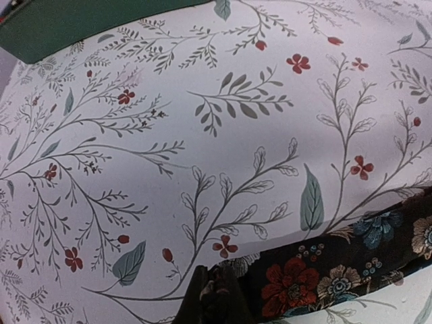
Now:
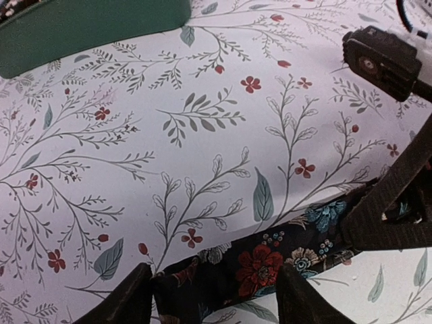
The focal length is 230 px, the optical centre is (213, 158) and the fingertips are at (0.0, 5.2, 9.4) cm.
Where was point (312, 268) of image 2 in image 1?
[352, 290]
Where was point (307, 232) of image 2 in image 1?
[352, 247]
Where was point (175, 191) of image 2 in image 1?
[207, 189]
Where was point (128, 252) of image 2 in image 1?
[150, 257]
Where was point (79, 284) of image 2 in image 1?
[96, 287]
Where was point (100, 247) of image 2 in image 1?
[120, 249]
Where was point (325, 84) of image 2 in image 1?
[382, 67]
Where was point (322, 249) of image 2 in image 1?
[368, 269]
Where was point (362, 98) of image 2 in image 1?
[423, 86]
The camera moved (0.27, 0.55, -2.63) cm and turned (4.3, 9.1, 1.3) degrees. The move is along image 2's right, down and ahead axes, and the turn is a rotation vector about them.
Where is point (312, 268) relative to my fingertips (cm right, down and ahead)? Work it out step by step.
Match in image 1: (352, 290)
Lens distortion: too large to triangulate
Depth by eye ≈ 11.8 cm
Right of the camera ≈ 5.8 cm
Down from the camera ≈ 6.5 cm
From the fingertips = (right, down, depth) - fingertips = (5.8, 6.5, 11.8) - (0.0, 5.2, 9.4) = (5.8, 1.3, 2.4) cm
If I closed now, would that point be between the fingertips? no
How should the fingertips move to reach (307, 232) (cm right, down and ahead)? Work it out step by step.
Match in image 1: (352, 247)
Lens distortion: too large to triangulate
Depth by eye ≈ 12.2 cm
Right of the camera ≈ 5.4 cm
Down from the camera ≈ 4.3 cm
From the fingertips = (right, down, depth) - fingertips = (5.4, 4.3, 12.2) - (0.0, 5.2, 9.4) = (5.4, -0.9, 2.8) cm
If I closed now, would that point be between the fingertips? no
